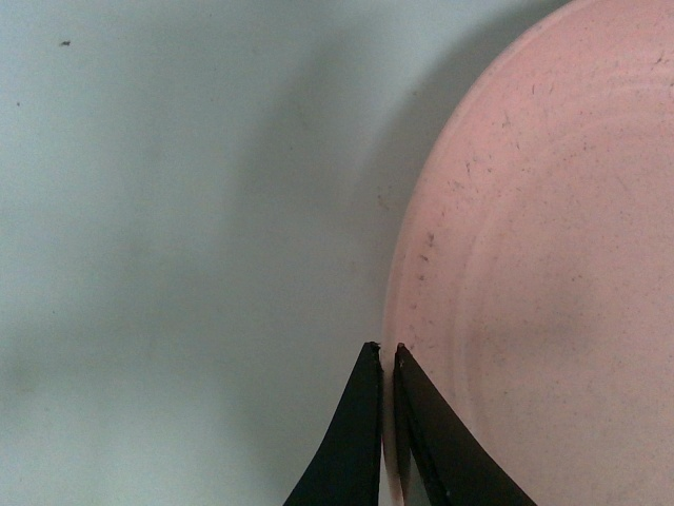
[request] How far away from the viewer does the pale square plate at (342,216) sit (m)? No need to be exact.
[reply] not in this picture
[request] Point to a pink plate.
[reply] (548,264)
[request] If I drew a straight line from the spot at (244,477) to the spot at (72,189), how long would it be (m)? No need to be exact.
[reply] 0.09 metres
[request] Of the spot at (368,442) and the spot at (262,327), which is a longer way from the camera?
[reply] the spot at (262,327)
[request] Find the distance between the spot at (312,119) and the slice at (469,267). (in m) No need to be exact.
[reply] no slice in view
